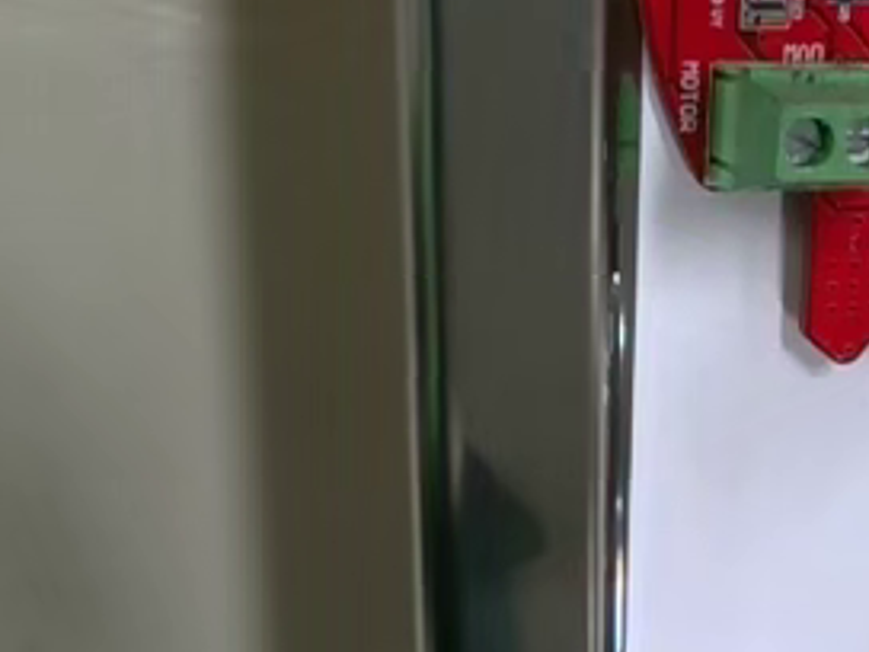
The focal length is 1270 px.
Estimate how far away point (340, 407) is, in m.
0.111
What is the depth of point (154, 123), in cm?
10.0
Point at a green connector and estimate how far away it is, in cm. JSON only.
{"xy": [755, 123], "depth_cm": 10.9}
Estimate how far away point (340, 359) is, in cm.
11.0
